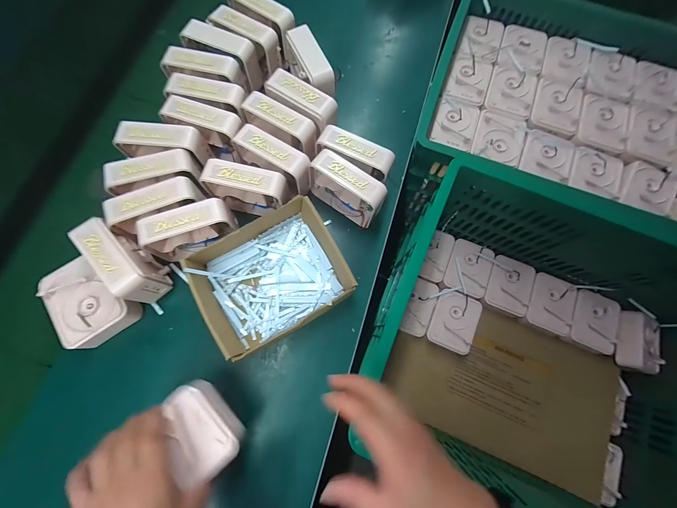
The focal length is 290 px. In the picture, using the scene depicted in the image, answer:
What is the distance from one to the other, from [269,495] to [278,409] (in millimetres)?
114

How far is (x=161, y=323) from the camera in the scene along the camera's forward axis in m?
0.472

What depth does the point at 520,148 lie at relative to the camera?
0.573 m

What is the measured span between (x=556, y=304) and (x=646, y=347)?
0.198 metres

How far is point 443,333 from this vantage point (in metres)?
0.634

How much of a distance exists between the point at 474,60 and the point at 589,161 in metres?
0.321

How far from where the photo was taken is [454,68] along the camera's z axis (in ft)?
2.063

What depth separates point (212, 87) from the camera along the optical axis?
0.467 meters

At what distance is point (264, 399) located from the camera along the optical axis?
1.478 ft

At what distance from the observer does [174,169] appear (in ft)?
1.399

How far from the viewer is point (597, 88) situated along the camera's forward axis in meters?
0.605

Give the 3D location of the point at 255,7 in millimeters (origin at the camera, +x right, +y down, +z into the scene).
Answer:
(-149, -442, 512)

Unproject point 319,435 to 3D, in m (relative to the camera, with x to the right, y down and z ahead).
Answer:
(-0.030, 0.281, 0.443)

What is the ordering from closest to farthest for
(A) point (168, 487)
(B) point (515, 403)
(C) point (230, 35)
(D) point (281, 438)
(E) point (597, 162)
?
(A) point (168, 487) < (D) point (281, 438) < (C) point (230, 35) < (E) point (597, 162) < (B) point (515, 403)

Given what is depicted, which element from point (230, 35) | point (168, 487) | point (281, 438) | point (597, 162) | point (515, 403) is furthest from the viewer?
point (515, 403)

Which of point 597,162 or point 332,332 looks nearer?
point 332,332

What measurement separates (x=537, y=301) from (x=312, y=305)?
1.728 ft

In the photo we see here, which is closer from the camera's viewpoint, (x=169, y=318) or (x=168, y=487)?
(x=168, y=487)

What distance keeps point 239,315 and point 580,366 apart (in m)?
0.727

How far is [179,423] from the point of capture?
0.335 metres

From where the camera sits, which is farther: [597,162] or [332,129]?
[597,162]

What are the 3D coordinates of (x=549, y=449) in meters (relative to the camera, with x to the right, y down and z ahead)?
(0.451, 0.417, 0.610)

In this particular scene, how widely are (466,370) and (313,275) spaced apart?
44.0cm
